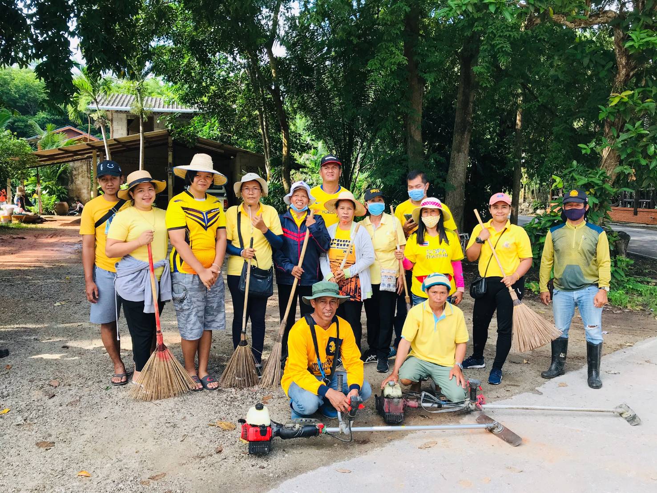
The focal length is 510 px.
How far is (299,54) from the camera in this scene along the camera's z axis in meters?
12.1

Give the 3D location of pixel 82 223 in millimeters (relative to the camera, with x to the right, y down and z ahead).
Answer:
(-2097, -195, 4332)

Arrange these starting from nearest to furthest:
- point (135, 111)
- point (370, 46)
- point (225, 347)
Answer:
point (225, 347) → point (370, 46) → point (135, 111)

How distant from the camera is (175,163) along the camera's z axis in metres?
21.0

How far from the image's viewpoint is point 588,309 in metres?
4.68

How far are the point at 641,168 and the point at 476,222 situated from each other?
4.40 metres

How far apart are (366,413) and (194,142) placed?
14265 millimetres

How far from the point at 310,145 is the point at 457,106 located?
7.40 meters

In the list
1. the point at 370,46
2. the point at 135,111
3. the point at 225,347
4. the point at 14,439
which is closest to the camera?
the point at 14,439

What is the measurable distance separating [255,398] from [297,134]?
532 inches

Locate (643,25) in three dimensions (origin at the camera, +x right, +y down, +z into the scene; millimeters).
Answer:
(4784, -3362, 7734)

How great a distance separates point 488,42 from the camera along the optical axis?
8.03 metres

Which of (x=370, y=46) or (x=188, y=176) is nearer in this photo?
(x=188, y=176)

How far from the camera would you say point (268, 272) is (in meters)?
4.64

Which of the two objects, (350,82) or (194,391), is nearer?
(194,391)

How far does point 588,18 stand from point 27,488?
30.9 ft

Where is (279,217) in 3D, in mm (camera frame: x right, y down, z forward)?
(-463, -273, 4773)

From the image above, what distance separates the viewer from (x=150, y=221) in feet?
13.9

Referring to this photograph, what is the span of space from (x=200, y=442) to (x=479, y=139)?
1065cm

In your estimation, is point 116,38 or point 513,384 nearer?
point 513,384

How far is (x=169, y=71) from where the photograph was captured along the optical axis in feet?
45.1

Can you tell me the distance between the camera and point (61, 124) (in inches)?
2093

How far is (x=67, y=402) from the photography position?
414 cm
